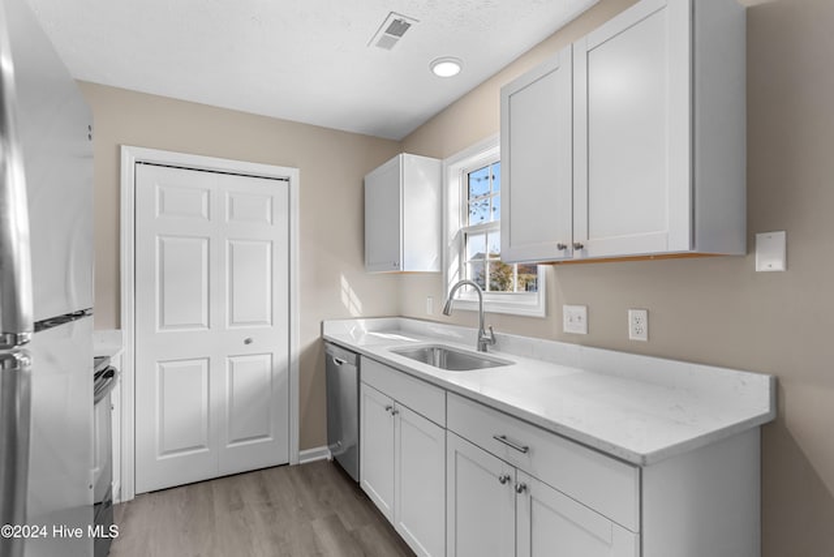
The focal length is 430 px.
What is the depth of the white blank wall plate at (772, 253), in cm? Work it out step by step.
Endpoints: (770, 231), (770, 272)
True size ~ 12.1 cm
Size in the image = 272 - 231 = 41 px
Depth = focal length * true size / size in the image = 430 * 12.1 / 41 = 126.9 cm
